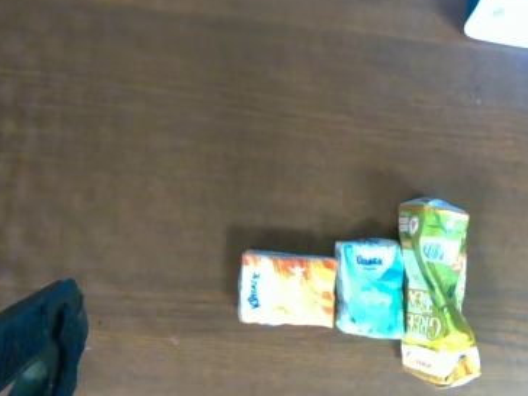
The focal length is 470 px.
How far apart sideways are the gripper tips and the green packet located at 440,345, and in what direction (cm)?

right by 8.8 centimetres

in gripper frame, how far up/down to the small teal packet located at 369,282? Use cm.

down by 19.1 centimetres

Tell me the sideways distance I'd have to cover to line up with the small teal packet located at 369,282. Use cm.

right by 3.7 centimetres

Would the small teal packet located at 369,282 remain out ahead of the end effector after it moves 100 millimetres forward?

yep

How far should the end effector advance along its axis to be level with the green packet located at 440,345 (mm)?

173 millimetres

